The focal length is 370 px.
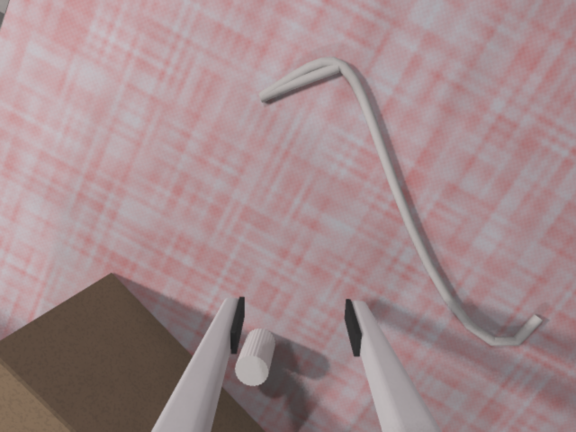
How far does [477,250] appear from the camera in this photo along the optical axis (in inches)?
7.17

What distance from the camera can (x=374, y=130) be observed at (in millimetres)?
171

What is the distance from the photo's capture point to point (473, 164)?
174 mm

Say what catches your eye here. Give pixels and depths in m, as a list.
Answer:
- cap (256,357): 0.176 m

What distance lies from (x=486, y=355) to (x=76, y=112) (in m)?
0.248

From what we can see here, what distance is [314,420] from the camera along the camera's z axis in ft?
0.688

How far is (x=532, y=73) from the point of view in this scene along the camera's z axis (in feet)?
0.540

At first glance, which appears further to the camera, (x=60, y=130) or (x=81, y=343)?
(x=60, y=130)

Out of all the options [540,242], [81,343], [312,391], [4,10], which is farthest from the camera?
[4,10]

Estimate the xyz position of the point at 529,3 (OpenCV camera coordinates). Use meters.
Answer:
(0.105, -0.093, 0.159)

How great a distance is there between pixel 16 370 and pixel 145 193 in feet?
0.308

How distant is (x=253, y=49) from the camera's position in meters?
0.173

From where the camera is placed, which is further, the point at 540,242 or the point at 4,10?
the point at 4,10

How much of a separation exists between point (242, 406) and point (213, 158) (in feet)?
0.468

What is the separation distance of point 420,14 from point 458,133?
0.056 m

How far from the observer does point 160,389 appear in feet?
0.572

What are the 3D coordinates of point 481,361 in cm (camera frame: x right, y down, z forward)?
(10.2, 7.7, 19.3)

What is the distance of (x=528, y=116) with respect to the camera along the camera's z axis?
16.8 cm
